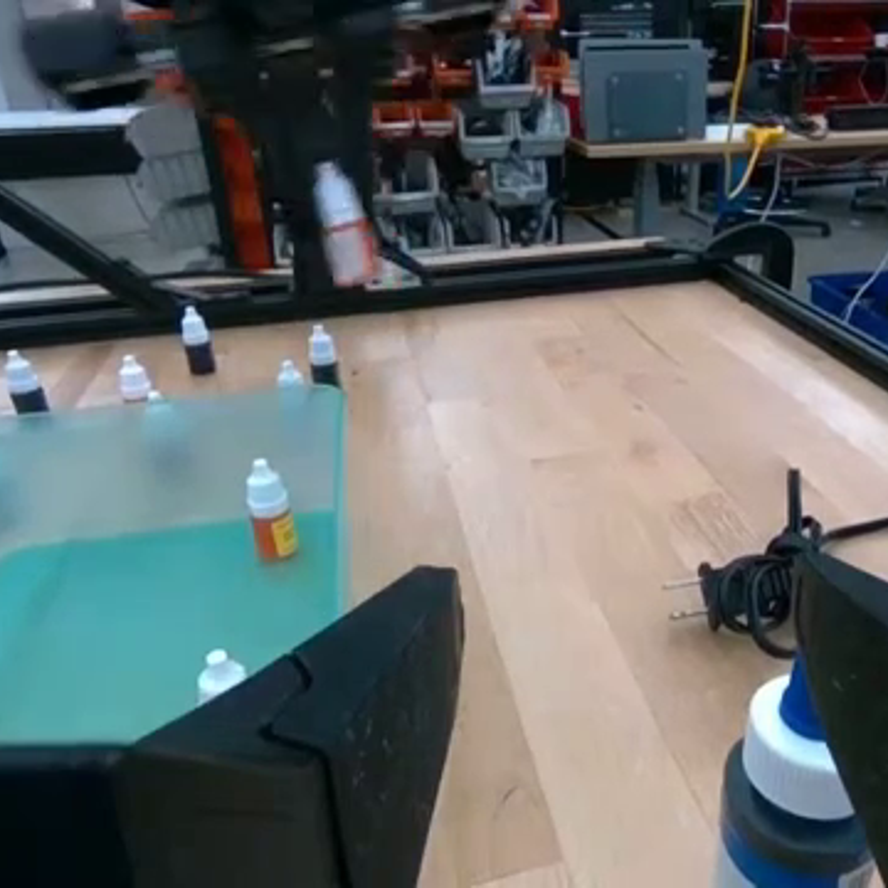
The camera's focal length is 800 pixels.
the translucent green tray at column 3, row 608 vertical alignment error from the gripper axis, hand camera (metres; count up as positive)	-0.140
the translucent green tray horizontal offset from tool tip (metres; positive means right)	-0.264
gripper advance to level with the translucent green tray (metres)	0.218
